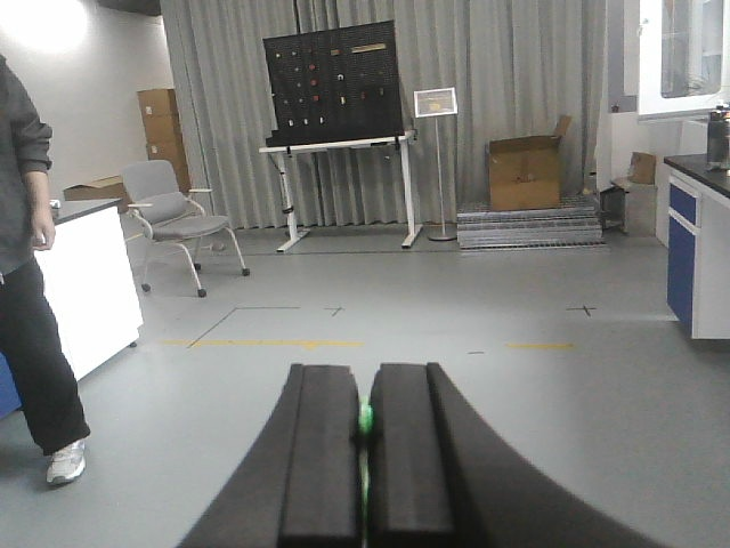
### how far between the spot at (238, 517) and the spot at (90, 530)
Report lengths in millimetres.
1908

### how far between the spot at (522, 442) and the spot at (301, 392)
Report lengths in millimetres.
1868

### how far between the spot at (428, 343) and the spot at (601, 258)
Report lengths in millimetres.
1540

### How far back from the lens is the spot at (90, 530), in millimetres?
1645

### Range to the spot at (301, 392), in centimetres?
10.1

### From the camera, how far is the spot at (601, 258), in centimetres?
350.9

